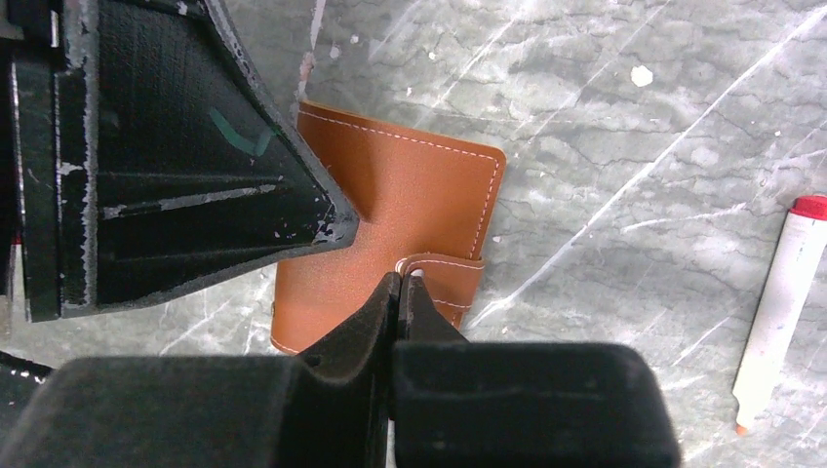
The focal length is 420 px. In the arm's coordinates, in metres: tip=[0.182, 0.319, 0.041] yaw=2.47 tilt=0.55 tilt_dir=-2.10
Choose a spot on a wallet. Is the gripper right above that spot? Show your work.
Wallet: pixel (417, 177)
Where the gripper would land: (409, 268)
Error right in the image ≈ 0.004 m
Error up in the image ≈ 0.035 m
Image right, in the arm's axes = (cos(yaw), sin(yaw)) = (cos(2.47), sin(2.47)) = (-0.783, 0.622)
Image up, in the arm's axes = (-sin(yaw), cos(yaw)) = (-0.622, -0.783)
Move = error right × image right + error up × image up = 0.004 × (-0.783, 0.622) + 0.035 × (-0.622, -0.783) = (-0.025, -0.025) m
Goal = tip + move = (0.182, 0.319) + (-0.025, -0.025) = (0.157, 0.294) m
Length of the move = √((-0.025)² + (-0.025)²) = 0.035 m
Lined up (within 0.02 m)? 0.035 ≥ 0.02, so no
